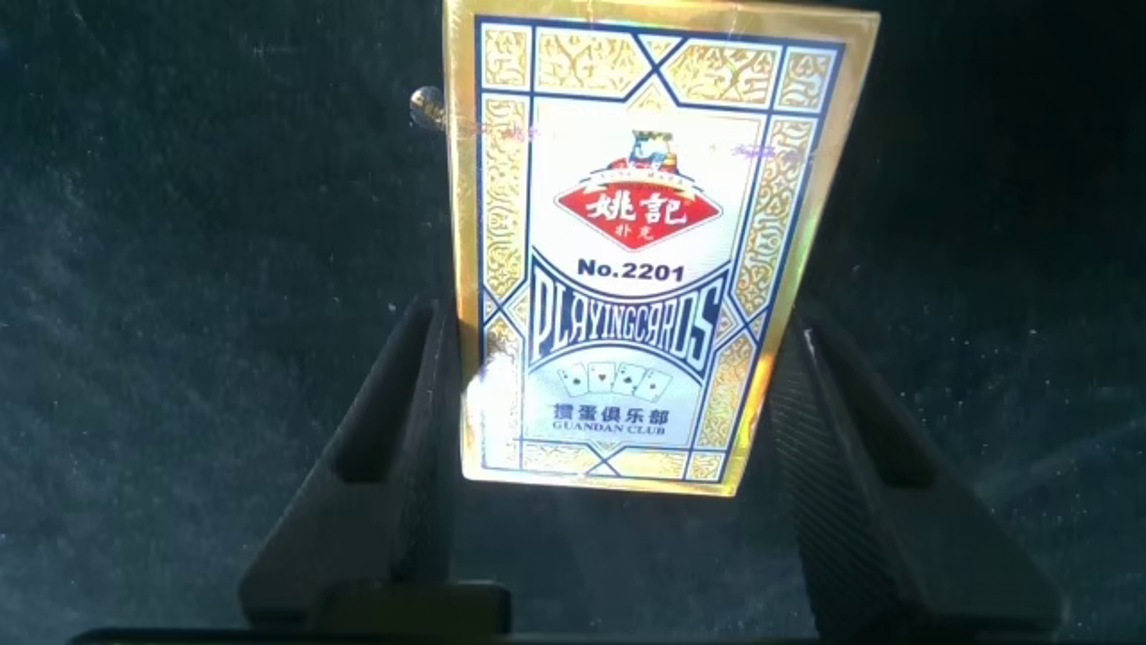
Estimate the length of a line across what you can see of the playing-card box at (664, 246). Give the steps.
Actual size ≈ 6.3 cm
Opposite edges: (456, 240), (808, 251)
Size in pixels = √((808 - 456)² + (251 - 240)²) = 352 px
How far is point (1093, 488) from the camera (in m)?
0.133
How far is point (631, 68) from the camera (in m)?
0.086
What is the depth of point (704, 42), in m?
0.084
